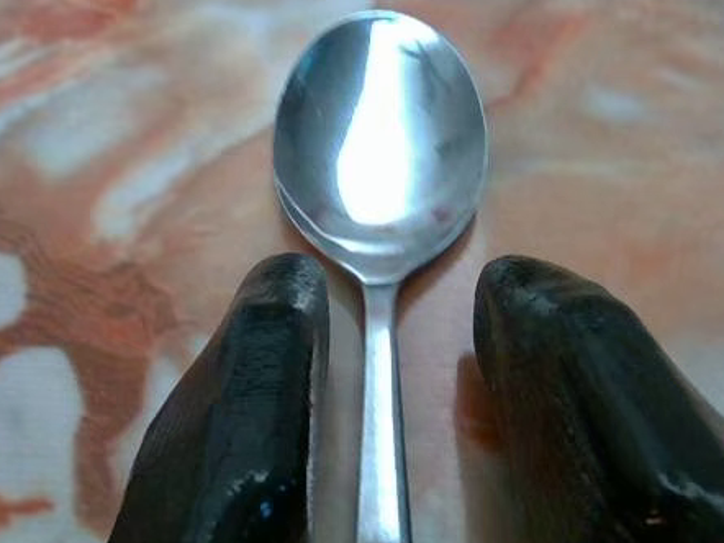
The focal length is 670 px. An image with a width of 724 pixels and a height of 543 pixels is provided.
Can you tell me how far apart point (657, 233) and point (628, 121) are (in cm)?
3.1

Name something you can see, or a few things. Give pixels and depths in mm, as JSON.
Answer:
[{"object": "spoon", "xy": [380, 131], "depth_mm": 129}]

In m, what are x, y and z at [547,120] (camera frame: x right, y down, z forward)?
(0.037, -0.030, 0.139)

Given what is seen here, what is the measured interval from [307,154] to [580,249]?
0.177 feet

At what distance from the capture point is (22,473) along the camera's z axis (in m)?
0.09

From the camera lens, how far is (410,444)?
0.10 metres

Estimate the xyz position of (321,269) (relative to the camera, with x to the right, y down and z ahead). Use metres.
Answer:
(-0.007, 0.000, 0.115)

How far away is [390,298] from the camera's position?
116mm

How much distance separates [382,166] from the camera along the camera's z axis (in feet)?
0.42

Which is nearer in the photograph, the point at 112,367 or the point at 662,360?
the point at 662,360

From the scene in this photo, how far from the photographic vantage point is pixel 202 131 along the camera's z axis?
141 millimetres

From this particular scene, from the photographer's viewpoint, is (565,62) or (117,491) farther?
(565,62)

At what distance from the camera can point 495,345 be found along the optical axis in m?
0.10

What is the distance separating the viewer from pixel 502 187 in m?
0.12

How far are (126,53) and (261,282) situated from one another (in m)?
0.09

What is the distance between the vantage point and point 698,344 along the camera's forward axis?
0.10 meters

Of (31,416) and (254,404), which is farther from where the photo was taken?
(31,416)
